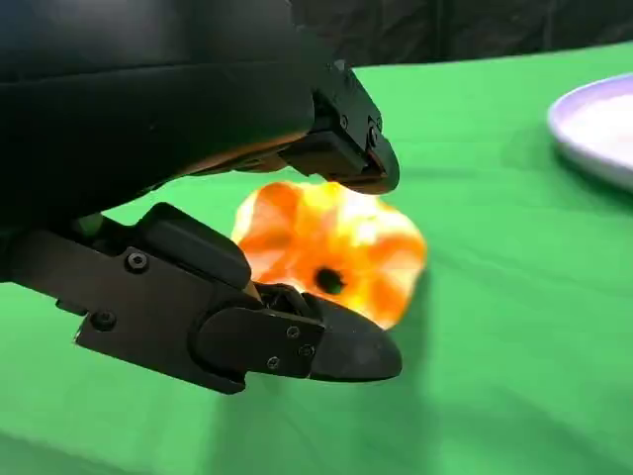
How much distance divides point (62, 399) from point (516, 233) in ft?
0.833

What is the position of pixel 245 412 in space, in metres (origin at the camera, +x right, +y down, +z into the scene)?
(-0.032, 0.073, 0.163)

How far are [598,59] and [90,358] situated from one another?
0.580m

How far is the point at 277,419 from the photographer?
158 mm

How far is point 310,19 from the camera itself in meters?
0.993

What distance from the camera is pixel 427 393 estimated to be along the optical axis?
0.509 ft

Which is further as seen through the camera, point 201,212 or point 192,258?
point 201,212

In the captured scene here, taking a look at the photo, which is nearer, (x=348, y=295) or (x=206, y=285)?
(x=206, y=285)

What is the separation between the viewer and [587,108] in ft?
1.032

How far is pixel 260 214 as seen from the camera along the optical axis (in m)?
0.204

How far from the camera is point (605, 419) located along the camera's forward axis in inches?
5.31

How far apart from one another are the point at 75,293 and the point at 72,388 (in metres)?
0.153

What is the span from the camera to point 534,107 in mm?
369

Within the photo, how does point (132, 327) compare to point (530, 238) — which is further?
point (530, 238)

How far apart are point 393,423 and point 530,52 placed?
1008mm

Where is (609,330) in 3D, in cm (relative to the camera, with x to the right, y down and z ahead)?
(12.2, 3.9, 16.3)

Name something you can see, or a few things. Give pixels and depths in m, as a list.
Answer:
- bread [330, 251]: 0.201 m

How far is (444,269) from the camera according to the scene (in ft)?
0.690
